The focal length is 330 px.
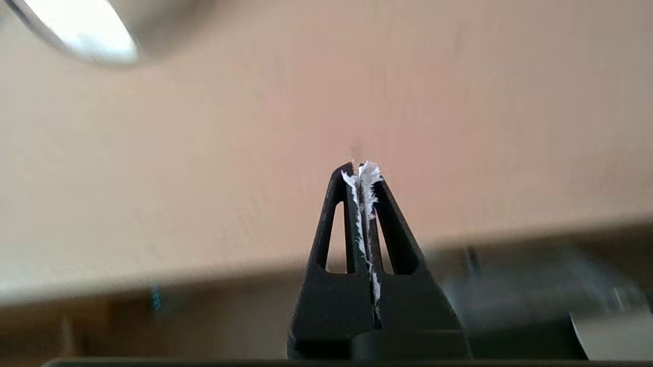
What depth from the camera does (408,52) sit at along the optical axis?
0.249 m

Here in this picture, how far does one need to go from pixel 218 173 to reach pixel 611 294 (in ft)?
0.898

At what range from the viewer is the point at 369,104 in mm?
238

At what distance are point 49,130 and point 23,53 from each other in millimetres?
99

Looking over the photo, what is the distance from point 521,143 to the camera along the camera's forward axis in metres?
0.214

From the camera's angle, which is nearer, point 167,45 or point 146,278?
point 146,278

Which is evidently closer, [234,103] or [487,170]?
[487,170]

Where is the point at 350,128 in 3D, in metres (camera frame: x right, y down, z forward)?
(0.015, -0.041, 0.233)

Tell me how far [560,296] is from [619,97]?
5.40 inches

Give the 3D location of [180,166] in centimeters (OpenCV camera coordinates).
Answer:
(-10.8, -1.5, 23.8)

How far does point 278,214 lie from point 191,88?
0.133m

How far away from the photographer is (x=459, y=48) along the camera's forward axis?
0.806 feet

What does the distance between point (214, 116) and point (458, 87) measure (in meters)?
0.181

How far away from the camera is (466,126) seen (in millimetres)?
223

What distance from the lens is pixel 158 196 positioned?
0.231 meters

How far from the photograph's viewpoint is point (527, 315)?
8.55 inches

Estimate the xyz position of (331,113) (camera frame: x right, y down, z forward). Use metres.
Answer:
(0.002, -0.053, 0.239)

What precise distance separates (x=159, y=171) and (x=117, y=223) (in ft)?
0.150

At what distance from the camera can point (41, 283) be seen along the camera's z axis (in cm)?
22.4

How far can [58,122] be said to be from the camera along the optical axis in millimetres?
272

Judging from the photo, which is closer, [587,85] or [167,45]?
[587,85]
